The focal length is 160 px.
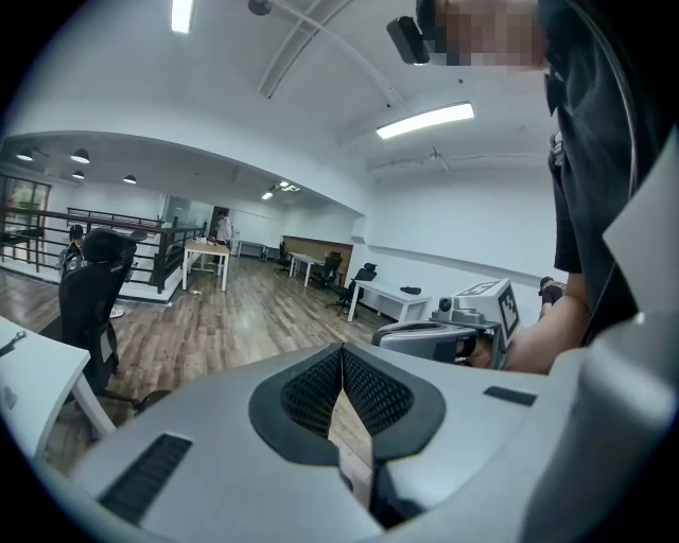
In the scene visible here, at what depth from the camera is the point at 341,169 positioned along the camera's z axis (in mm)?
2833

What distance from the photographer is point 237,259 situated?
18.578ft

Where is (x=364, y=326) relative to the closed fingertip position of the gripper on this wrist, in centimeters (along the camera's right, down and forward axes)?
(42.3, 95.6, 253.7)

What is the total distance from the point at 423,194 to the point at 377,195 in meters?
1.103

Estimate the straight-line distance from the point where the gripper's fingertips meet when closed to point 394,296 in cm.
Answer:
216.8

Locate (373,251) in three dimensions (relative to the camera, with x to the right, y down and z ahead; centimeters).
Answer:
(77.2, -35.5, 352.1)

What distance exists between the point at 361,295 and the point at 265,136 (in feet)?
10.217

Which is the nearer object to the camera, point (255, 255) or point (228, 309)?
point (228, 309)

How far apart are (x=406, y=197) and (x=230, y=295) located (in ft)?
12.436

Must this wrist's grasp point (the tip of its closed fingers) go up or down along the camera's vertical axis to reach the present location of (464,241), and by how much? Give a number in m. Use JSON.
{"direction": "up", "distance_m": 0.471}

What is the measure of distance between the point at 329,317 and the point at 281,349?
1.221 meters

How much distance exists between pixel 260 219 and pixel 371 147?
15.484 ft

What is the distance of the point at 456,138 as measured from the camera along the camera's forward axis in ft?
5.463

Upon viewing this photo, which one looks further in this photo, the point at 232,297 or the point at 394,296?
the point at 232,297

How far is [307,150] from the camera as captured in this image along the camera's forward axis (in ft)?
7.621

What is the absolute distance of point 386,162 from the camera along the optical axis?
2903 millimetres

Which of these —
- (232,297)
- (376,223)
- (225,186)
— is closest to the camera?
(232,297)

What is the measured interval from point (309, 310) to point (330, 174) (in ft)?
8.286

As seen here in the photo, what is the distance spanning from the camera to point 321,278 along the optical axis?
13.722 ft

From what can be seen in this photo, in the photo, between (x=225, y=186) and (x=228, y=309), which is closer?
(x=228, y=309)

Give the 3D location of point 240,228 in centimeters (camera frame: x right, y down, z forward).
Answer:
(-368.5, -146.0, 532.1)

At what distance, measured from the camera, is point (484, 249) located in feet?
6.262

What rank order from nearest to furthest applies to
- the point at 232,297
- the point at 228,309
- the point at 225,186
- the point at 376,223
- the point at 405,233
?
the point at 228,309 < the point at 232,297 < the point at 405,233 < the point at 376,223 < the point at 225,186

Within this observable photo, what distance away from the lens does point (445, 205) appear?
2.371 metres

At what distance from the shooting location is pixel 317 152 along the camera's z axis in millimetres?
2454

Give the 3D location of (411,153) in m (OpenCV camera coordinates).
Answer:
(1.307, -2.092, 2.411)

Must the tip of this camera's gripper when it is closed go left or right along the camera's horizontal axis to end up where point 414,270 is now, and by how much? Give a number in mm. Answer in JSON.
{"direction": "right", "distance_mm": 1386}
